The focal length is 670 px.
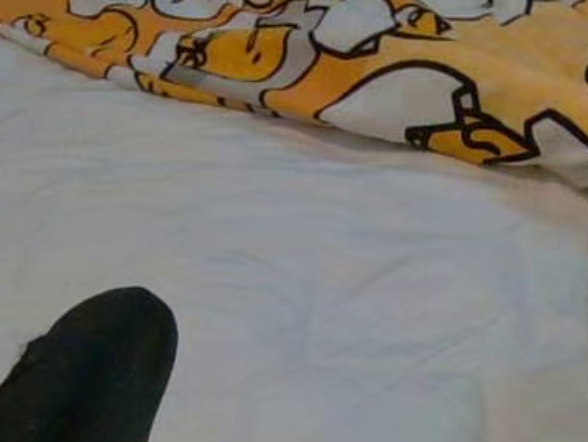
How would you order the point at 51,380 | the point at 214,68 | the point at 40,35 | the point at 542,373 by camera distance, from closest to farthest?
the point at 51,380 → the point at 542,373 → the point at 214,68 → the point at 40,35

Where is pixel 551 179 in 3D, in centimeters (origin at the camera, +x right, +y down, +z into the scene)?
(16.4, -2.6, 42.4)

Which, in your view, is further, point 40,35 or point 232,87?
point 40,35

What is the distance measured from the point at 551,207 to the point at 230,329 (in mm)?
206

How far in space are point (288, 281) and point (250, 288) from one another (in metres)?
0.022

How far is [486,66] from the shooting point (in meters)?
0.433

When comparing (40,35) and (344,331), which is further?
(40,35)

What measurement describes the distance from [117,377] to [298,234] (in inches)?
13.57

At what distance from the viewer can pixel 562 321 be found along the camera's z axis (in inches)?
13.13

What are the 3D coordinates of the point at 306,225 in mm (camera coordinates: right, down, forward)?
(8, 4, 428)

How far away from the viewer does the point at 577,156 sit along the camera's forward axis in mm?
385

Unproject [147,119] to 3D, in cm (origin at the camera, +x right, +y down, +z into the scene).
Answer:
(-12.2, -8.4, 57.6)

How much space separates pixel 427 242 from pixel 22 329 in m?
0.242

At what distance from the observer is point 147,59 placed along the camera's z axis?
624 mm

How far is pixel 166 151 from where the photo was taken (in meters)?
0.529

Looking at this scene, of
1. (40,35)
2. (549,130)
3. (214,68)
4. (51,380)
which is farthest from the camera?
(40,35)

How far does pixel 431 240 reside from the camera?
39.8 centimetres

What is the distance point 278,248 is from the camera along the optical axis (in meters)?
0.414

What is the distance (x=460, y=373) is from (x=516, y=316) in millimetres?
48

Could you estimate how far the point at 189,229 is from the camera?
444 mm

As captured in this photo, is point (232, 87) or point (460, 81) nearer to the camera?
point (460, 81)

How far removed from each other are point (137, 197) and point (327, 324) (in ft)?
0.635

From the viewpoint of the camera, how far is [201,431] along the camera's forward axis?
31.5cm
